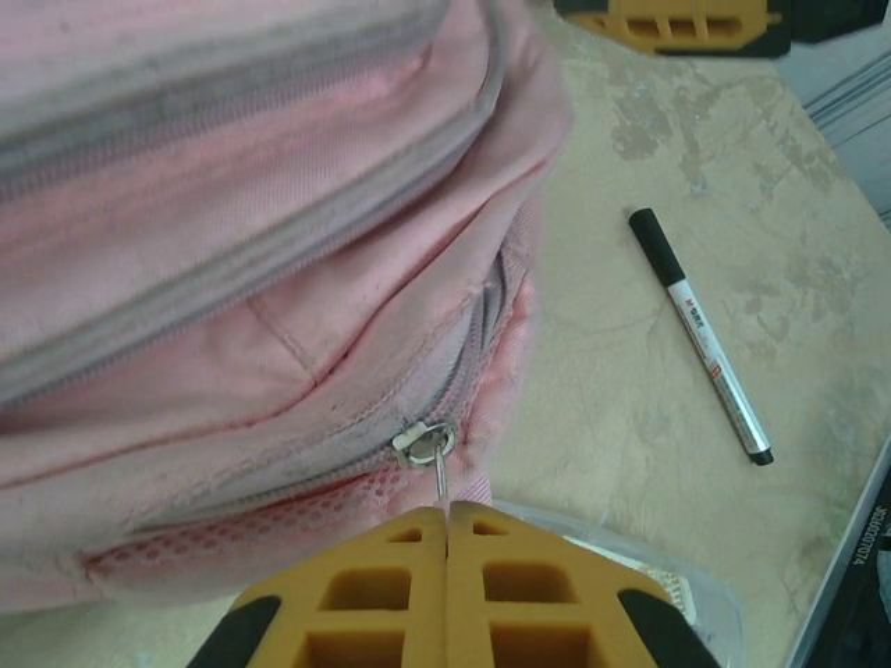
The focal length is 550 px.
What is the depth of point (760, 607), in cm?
25.2
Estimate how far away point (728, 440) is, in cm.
27.6
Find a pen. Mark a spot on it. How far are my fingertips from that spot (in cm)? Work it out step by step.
Where the fingertips would meet: pixel (452, 536), depth ≈ 9.3 cm
Pen: pixel (645, 226), depth ≈ 28.8 cm
Ahead = object depth − fingertip depth = 28.8 − 9.3 = 19.5 cm
Right of the fingertips ≈ 10.6 cm
Down from the fingertips ≈ -9.2 cm
Total distance = √(ahead² + right² + down²) = √(19.5² + 10.6² + (-9.2)²) = 24.0 cm
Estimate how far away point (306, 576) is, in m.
0.069
